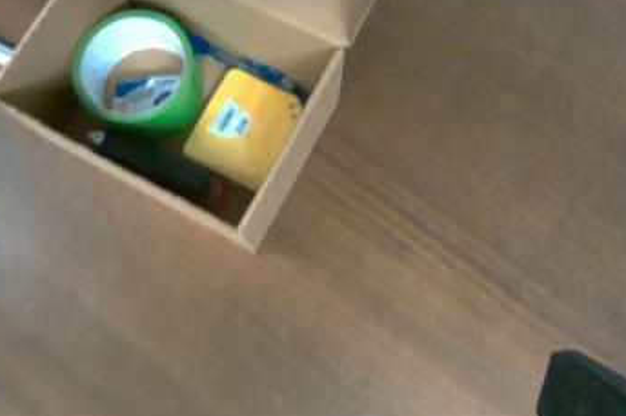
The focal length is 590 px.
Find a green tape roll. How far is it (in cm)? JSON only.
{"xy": [135, 31], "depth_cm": 45.3}
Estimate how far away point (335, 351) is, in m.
0.418
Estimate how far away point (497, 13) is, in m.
0.478
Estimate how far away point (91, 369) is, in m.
0.427
